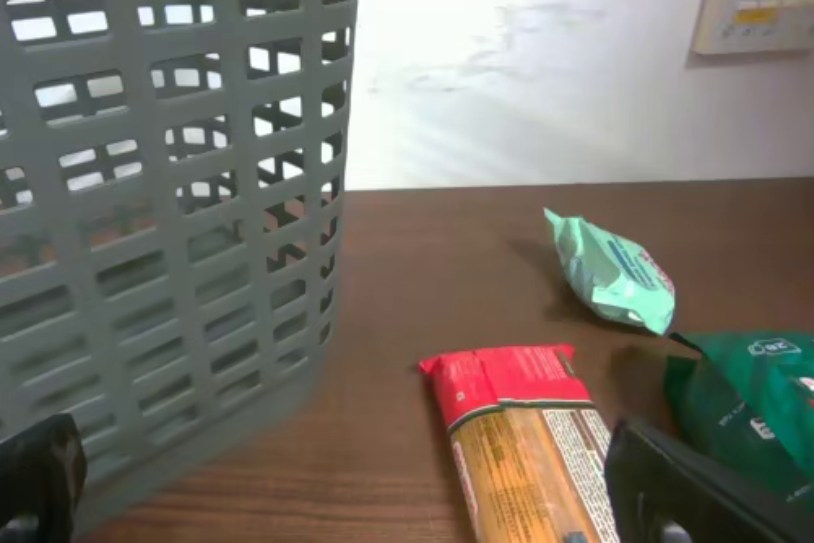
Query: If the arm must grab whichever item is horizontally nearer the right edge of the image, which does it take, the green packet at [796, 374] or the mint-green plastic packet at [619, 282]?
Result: the green packet
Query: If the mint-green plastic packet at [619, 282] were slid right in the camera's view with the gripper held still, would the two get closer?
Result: no
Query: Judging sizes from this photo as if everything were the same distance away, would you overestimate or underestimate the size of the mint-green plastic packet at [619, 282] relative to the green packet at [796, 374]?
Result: underestimate
